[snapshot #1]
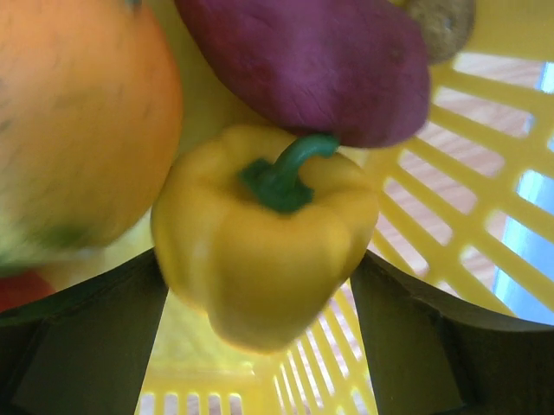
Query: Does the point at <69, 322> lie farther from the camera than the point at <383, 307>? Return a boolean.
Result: false
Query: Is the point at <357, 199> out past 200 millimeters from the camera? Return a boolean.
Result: false
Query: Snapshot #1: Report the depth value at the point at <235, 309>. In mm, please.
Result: I'd estimate 105 millimeters.
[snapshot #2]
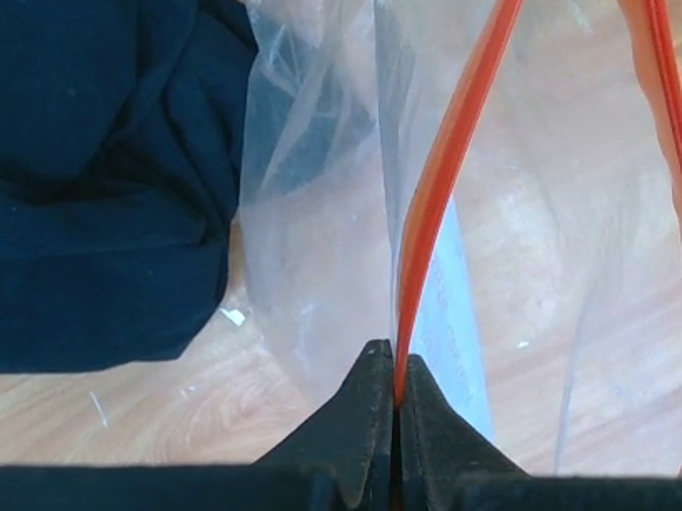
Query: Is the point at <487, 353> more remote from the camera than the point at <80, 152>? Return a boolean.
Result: true
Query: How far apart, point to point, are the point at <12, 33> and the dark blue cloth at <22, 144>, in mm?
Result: Around 42 millimeters, point to point.
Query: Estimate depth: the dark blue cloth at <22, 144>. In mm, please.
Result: Around 266 millimeters.
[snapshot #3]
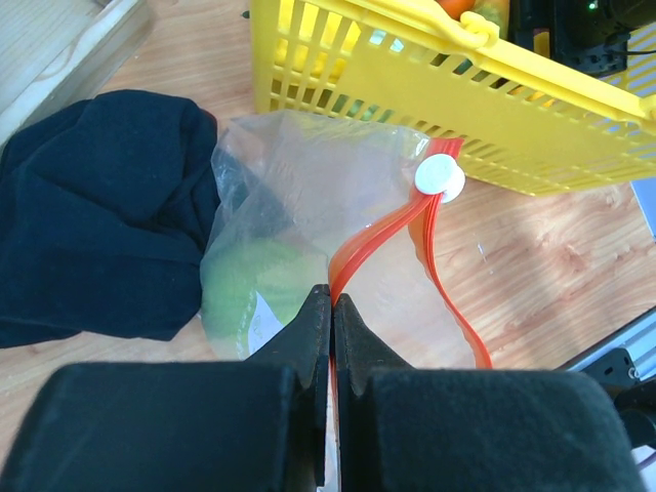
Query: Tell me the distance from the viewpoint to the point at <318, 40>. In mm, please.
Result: Around 269 millimeters.
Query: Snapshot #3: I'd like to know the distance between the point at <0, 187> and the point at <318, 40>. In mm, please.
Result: Roughly 243 millimeters in a straight line.
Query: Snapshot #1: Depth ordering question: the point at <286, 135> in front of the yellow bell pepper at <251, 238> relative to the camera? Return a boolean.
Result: false
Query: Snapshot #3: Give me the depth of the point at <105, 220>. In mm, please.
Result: The camera is 270 millimeters from the point at <105, 220>.
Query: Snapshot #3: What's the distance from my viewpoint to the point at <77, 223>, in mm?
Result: The depth is 260 millimeters.
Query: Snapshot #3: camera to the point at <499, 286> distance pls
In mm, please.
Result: The point at <499, 286> sits about 493 millimeters away.
